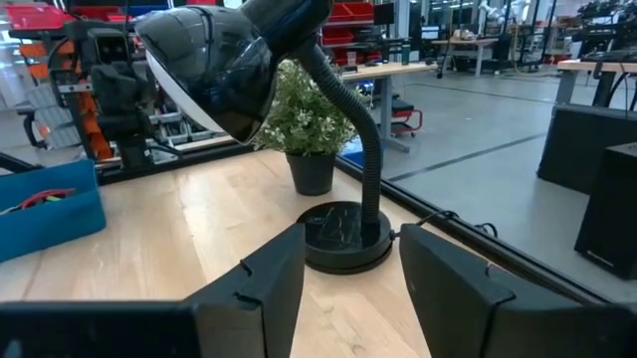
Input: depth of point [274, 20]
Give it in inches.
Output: 10.3 in.
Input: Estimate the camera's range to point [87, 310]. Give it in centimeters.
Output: 3.5 cm.
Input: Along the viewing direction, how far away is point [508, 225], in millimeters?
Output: 1731 mm.
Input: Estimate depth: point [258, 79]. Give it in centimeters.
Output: 26.6 cm.
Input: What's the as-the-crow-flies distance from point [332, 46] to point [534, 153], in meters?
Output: 2.460 m.
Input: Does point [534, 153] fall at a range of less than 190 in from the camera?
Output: Yes.
